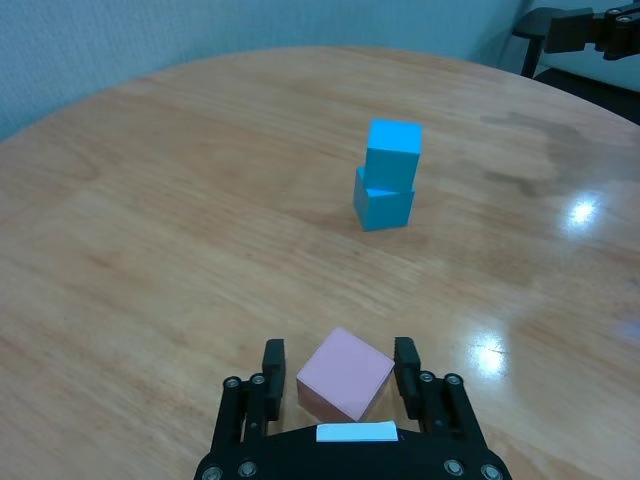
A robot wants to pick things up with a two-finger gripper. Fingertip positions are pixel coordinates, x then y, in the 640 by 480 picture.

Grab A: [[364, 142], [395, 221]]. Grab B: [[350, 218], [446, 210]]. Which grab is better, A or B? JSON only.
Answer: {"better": "A", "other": "slips"}

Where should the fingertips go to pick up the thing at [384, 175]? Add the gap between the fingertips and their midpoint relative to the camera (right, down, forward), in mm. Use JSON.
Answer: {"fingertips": [[342, 179], [430, 175]], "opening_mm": 57, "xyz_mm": [45, -42, 248]}

